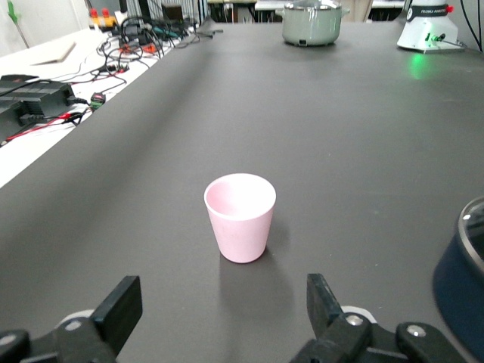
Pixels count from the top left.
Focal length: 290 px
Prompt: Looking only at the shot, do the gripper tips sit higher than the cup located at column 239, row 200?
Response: No

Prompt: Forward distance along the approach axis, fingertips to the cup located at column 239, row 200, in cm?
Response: About 18.4 centimetres

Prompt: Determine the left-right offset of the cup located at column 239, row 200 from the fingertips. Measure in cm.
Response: Right by 0.4 centimetres

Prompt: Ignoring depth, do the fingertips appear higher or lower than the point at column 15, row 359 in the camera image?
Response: Higher

